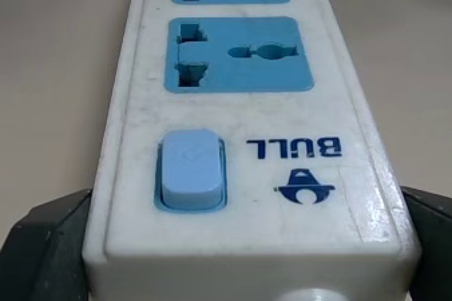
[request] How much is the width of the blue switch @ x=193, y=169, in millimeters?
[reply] 12 millimeters
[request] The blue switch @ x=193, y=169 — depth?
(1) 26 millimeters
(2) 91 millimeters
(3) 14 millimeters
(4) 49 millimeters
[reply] (2) 91 millimeters
